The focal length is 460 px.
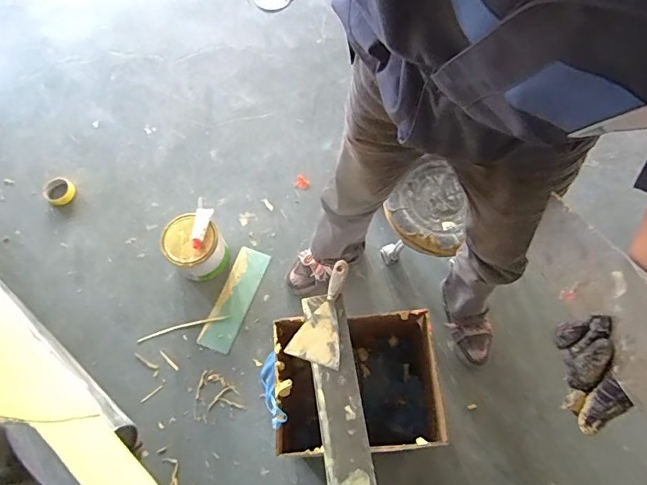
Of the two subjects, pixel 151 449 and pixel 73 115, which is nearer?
pixel 151 449

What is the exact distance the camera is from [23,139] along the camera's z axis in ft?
5.293

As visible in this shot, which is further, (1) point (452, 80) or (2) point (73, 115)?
(2) point (73, 115)

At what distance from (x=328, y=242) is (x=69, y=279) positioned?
0.843 meters

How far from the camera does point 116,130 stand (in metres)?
1.625

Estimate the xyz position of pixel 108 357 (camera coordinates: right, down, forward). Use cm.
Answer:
(-60.7, 32.4, 131.1)

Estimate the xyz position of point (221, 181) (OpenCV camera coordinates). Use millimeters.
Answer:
(-337, -201, 1529)

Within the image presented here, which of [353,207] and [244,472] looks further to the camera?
[244,472]

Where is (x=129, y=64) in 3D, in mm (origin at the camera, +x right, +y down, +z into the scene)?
(-728, -667, 1741)

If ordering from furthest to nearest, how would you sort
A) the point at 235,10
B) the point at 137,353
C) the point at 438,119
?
the point at 235,10 > the point at 137,353 > the point at 438,119

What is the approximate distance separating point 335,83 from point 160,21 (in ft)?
2.351

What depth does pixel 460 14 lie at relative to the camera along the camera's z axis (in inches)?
10.85

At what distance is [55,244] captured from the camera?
1459 millimetres

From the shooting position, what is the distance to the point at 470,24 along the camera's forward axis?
0.268 meters

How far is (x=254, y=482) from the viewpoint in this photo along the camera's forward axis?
119.8 cm

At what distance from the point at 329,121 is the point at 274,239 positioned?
1.542ft

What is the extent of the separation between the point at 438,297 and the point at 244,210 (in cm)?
66.0

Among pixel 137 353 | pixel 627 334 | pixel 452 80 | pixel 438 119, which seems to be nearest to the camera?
pixel 452 80

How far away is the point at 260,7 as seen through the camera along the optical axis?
1.820 meters

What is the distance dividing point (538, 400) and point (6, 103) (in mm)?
1916

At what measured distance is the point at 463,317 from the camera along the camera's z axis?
1.183 m

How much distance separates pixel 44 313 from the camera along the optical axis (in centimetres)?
140.1

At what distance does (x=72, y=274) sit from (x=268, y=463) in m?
0.815
